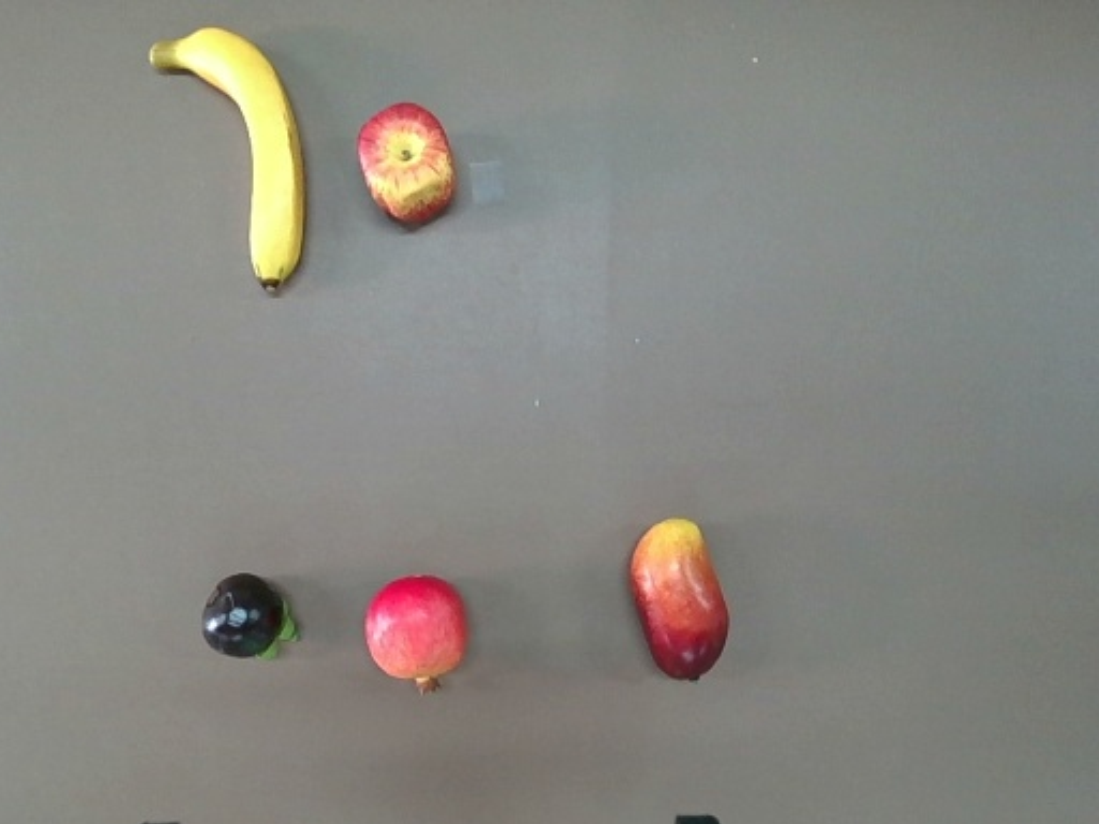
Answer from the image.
Query: I'd like to know the width of the small red apple at pixel column 402, row 140. [meters] Number only.
Result: 0.061
